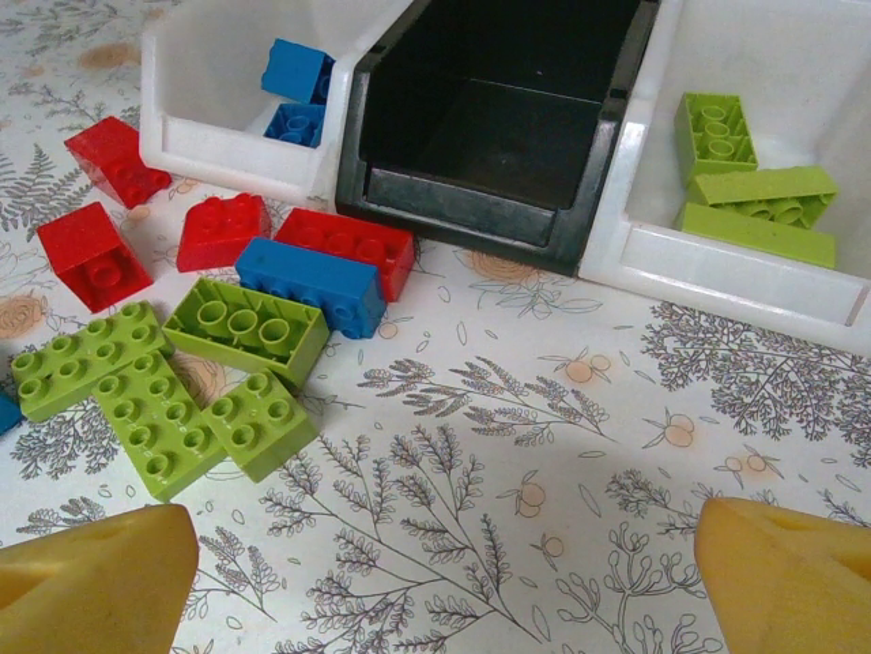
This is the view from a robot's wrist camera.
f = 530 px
If y grows downward from the top of the photo, does the lime brick @ x=56, y=375 have a bigger y than the red lego @ x=104, y=149? -> yes
Which direction in the camera image, right or left, would you advise sending the gripper so it ends up farther from the lime brick @ x=56, y=375? -> right
